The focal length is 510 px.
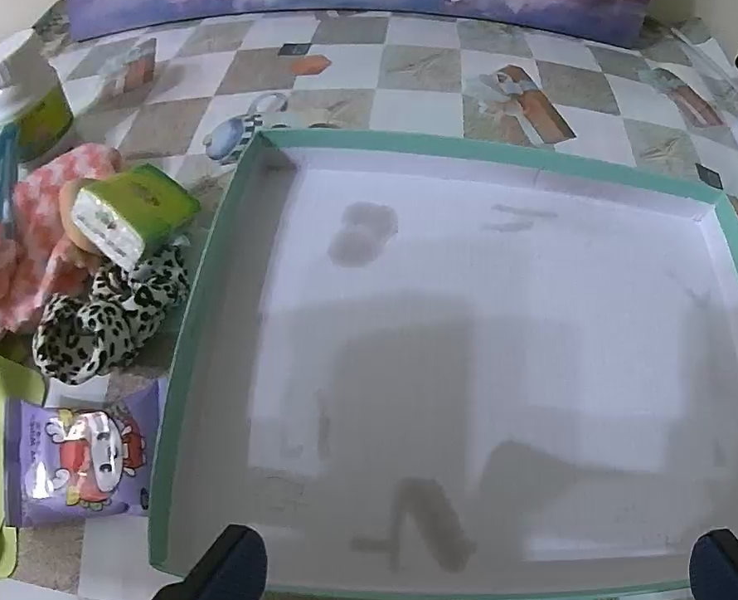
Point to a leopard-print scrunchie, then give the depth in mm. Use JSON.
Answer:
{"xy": [109, 314], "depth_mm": 214}

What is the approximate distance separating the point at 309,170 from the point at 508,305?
0.478 ft

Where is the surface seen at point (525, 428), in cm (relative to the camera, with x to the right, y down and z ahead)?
(7.0, 5.8, 21.7)

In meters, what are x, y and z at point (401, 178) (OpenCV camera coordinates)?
(0.018, -0.073, 0.301)

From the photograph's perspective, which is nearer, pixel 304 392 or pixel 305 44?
pixel 304 392

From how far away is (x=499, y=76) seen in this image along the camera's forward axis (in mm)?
368

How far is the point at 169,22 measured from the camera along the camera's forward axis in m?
0.448

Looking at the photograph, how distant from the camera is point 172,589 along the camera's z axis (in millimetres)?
77

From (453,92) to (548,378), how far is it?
0.231 m

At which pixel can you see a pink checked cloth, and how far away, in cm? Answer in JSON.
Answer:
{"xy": [50, 219], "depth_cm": 26.9}

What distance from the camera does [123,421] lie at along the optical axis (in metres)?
0.205

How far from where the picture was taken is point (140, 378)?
0.239 m

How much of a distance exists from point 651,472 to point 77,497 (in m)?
0.269

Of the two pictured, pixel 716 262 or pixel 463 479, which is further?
pixel 716 262

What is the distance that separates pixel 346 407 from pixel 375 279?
0.229ft

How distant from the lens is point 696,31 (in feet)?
1.478

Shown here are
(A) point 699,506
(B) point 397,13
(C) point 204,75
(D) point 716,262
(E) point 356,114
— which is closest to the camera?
(A) point 699,506

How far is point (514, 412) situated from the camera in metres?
0.222

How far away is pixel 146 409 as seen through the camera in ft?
0.697

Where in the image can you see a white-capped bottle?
(21, 95)
